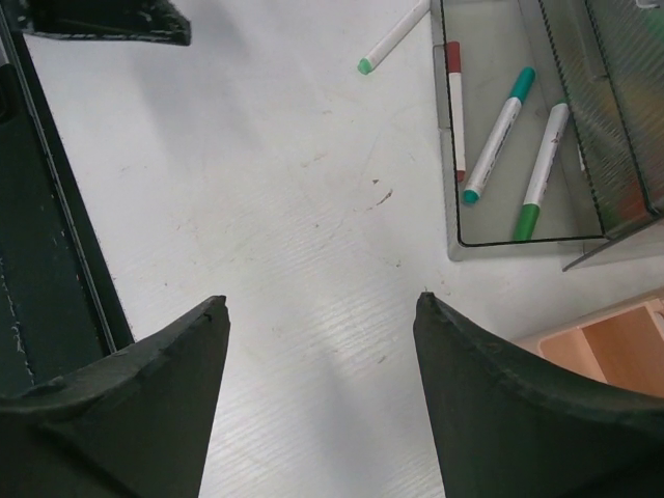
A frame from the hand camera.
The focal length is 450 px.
Question: Let me check the distance from the surface at 201,269 to the surface at 268,276. Report lengths in inches. A rough figure will do. Number only.
Answer: 2

Question: Estimate the distance between the camera and the surface at 589,130. Report lengths in inches. A rough figure will do. Number only.
Answer: 11

Question: What's the camera's distance to the surface at 268,276? Report lengths in inches. A rough figure will do. Number only.
Answer: 14

Question: Give the depth of the surface at 201,269 relative to the camera. Report lengths in inches. A rough figure will do. Number only.
Answer: 14

Question: In terms of depth, which comes first from the camera: the surface at 108,376 or the surface at 292,293?
Answer: surface at 108,376

Question: What distance is the surface at 416,254 from the camera at? Report lengths in inches. A rough figure will do. Number only.
Answer: 14

Question: How far does the camera sit from the surface at 214,127? Report lengths in inches. A rough figure will do. Number only.
Answer: 16

